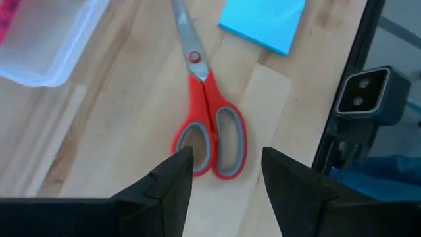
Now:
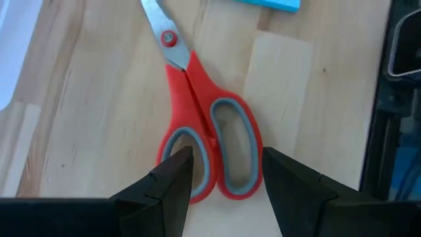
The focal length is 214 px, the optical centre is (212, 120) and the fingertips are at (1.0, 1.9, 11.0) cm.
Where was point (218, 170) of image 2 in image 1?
[214, 157]
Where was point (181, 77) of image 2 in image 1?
[199, 86]
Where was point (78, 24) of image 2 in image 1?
[127, 31]
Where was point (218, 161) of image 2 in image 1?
[216, 151]
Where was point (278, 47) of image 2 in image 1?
[269, 77]
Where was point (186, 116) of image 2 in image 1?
[198, 114]
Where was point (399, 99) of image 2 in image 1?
[340, 128]
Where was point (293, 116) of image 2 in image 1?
[271, 128]
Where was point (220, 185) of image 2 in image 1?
[214, 168]
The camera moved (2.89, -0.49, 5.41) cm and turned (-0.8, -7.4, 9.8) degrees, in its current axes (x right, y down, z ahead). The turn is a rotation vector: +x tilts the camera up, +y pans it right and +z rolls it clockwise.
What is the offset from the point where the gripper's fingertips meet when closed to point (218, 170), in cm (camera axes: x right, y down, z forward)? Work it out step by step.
Match in image 1: (214, 157)
Lens distortion: small
Corrected for the turn = (214, 157) rotated by (0.8, 7.4, -9.8) degrees = (248, 151)
Shift in x = 248 - 218 = 30 px
Pixels from centre = 248 - 212 = 36 px
Depth = (focal length * move right - pixels from centre * move ahead) / shift = (214 * 2.89 - 36 * 5.41) / 30 = (618.46 - 194.76) / 30 = 423.7 / 30 = 14.1 cm
Right of the camera = (x - centre x) * depth / focal length = (218 - 212) * 14.1 / 214 = 0.4 cm
Down from the camera = (y - centre y) * depth / focal length = (170 - 120) * 14.1 / 214 = 3.3 cm
Offset = (right, down, depth) - fingertips = (0.4, 3.3, 14.1) - (1.0, 1.9, 11.0) = (-0.6, 1.4, 3.1) cm
Would the fingertips close on that exact spot? no
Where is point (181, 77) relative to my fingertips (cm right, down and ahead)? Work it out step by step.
Match in image 1: (199, 86)
Lens distortion: small
Corrected for the turn = (199, 86) rotated by (0.8, 7.4, -9.8) degrees = (221, 83)
Shift in x = 221 - 181 = 40 px
Pixels from centre = 221 - 212 = 9 px
Depth = (focal length * move right - pixels from centre * move ahead) / shift = (214 * 2.89 - 9 * 5.41) / 40 = (618.46 - 48.69) / 40 = 569.77 / 40 = 14.2 cm
Right of the camera = (x - centre x) * depth / focal length = (181 - 212) * 14.2 / 214 = -2.1 cm
Down from the camera = (y - centre y) * depth / focal length = (77 - 120) * 14.2 / 214 = -2.9 cm
Offset = (right, down, depth) - fingertips = (-2.1, -2.9, 14.2) - (1.0, 1.9, 11.0) = (-3.1, -4.8, 3.2) cm
Would the fingertips close on that exact spot? no
